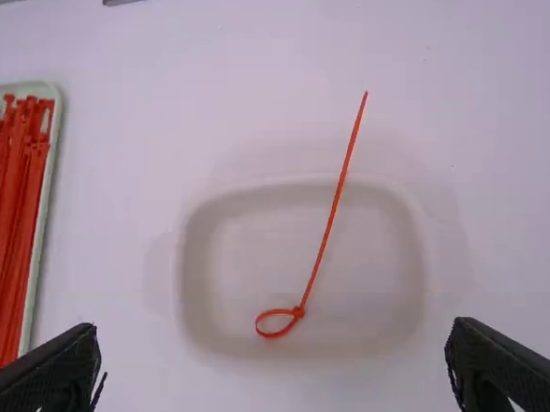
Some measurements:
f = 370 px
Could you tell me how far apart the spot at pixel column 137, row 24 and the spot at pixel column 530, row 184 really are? 41.9 cm.
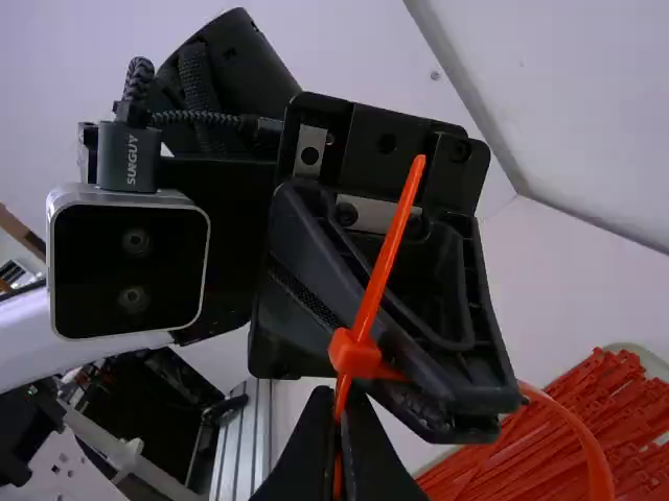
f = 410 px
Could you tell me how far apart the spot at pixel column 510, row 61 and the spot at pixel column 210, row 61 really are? 56.3 cm.
